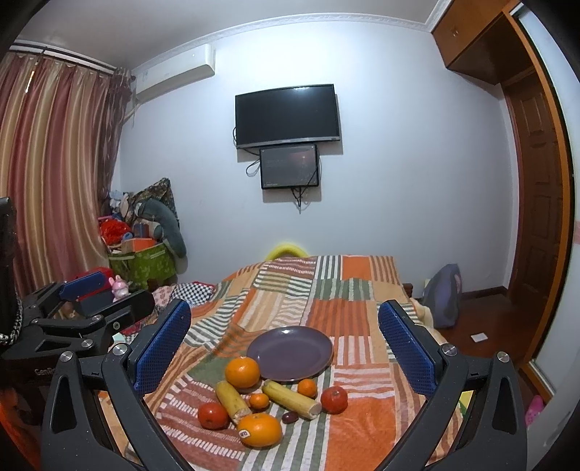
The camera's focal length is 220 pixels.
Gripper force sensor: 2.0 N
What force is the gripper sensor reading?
2.0 N

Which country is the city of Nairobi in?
Kenya

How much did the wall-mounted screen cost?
I can't tell its price from the photo.

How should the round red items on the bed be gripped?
Gently, to avoid bruising them

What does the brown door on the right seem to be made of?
Wood

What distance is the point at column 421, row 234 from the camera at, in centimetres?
Approximately 145cm

